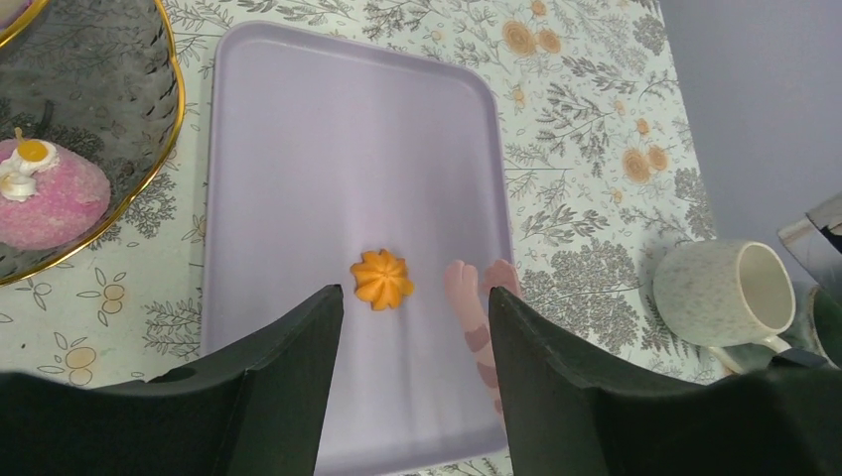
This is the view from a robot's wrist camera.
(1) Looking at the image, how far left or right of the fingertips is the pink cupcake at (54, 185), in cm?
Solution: 17.4 cm left
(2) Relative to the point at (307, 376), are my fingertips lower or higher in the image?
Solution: higher
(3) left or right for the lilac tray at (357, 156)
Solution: left
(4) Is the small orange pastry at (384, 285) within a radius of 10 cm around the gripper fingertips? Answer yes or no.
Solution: no
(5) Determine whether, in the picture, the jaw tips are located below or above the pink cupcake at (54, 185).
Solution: below
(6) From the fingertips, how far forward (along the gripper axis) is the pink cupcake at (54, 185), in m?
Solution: 0.069 m
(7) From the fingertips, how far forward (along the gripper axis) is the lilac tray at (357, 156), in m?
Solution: 0.172 m
